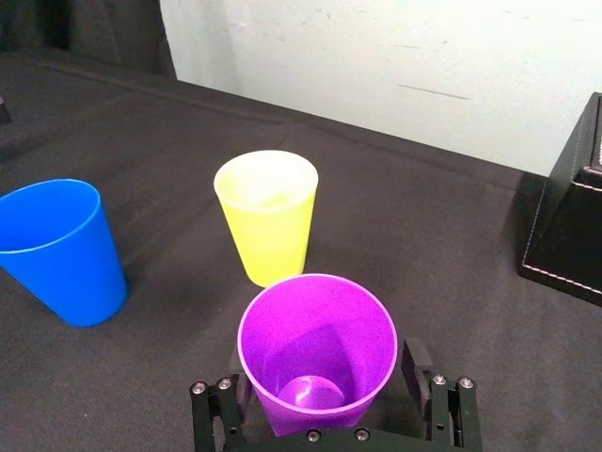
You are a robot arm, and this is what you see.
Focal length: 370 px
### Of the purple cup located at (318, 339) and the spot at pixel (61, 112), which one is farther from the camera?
Probably the spot at pixel (61, 112).

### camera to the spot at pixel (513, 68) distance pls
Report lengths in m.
It's roughly 0.545 m from the lens.

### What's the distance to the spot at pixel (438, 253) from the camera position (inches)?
It's roughly 11.6 in from the lens.

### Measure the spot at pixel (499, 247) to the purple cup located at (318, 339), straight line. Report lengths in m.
Straight line: 0.193 m.

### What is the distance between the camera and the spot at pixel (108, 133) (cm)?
44.1 cm from the camera.

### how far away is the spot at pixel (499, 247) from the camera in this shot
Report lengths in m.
It's about 0.297 m away.

